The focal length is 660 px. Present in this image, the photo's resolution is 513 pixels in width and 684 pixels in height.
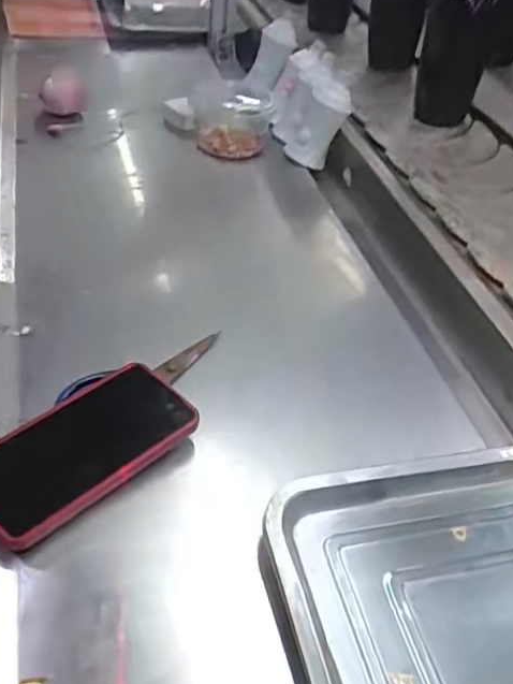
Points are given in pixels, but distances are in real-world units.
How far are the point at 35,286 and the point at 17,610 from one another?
82.5 cm

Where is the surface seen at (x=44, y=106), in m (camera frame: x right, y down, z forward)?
(-0.302, -0.332, 0.958)

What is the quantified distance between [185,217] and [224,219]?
0.061m

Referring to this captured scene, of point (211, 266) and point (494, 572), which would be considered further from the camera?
point (211, 266)

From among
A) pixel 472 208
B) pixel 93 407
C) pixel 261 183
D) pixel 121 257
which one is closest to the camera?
pixel 93 407

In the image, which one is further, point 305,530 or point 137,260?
point 137,260

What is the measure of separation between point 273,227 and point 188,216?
132 mm

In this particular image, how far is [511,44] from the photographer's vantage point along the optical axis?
124.2 cm

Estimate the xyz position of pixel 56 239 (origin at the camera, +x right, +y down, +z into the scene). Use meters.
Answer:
(-0.319, -0.161, 1.054)

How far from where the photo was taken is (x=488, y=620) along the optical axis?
41.6 cm

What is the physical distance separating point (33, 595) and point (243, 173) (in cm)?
70.2

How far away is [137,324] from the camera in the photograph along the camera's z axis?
121.9cm

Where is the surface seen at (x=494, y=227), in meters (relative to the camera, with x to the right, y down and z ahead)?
(0.270, -0.129, 0.778)

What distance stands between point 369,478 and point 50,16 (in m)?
1.240

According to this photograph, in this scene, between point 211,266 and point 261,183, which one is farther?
point 211,266

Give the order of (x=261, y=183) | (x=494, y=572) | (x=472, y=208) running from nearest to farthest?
(x=494, y=572) < (x=472, y=208) < (x=261, y=183)

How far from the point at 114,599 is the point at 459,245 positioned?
0.539m

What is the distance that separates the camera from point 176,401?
1.661ft

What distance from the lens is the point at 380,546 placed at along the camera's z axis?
0.446 m

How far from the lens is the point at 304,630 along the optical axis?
1.224ft

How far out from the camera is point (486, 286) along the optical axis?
26.80 inches

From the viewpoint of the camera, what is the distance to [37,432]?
47.6 cm

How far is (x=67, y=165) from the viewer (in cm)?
92.4
